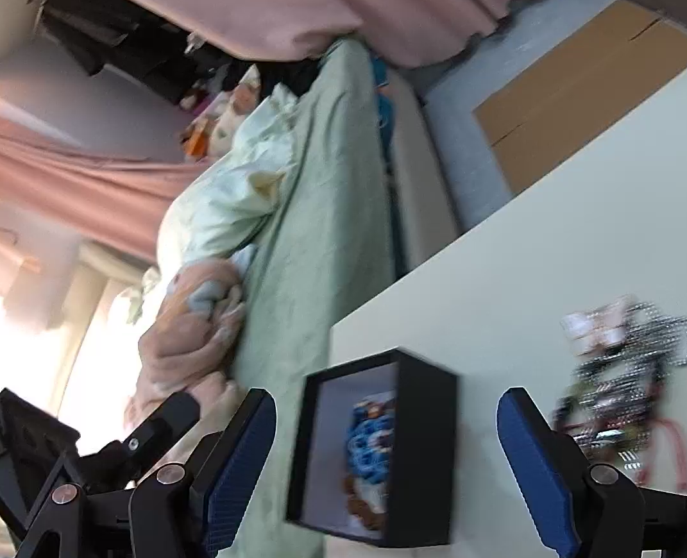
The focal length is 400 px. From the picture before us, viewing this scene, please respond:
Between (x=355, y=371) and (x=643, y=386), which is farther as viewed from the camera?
(x=355, y=371)

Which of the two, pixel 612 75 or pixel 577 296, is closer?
pixel 577 296

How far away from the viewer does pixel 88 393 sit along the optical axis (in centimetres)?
177.6

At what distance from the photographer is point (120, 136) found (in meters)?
1.87

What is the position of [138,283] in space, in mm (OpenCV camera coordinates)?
(-1287, 19, 2237)

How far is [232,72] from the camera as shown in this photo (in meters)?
1.76

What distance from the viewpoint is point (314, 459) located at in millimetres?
268

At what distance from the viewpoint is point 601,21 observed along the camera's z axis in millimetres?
803

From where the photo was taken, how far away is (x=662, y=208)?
0.16 metres

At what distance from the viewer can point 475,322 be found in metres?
0.26

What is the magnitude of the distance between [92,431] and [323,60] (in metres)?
2.05

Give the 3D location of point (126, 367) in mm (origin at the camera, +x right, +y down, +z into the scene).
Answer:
(-1125, 437, 1772)

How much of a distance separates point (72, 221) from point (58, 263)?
297 mm

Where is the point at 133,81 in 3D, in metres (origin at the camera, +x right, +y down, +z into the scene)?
(-1.438, -1.321, 2.147)

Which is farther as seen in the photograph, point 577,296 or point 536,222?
point 536,222

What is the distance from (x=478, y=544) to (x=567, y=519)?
158 millimetres

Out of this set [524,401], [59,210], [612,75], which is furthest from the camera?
[59,210]

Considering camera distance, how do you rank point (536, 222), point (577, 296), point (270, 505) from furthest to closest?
point (270, 505) → point (536, 222) → point (577, 296)

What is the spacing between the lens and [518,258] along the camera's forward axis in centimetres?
24.5

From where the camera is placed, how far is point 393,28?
1.26 meters

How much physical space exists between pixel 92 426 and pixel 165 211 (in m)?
1.22

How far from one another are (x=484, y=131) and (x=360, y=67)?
0.43 m

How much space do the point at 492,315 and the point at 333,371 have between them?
115 millimetres
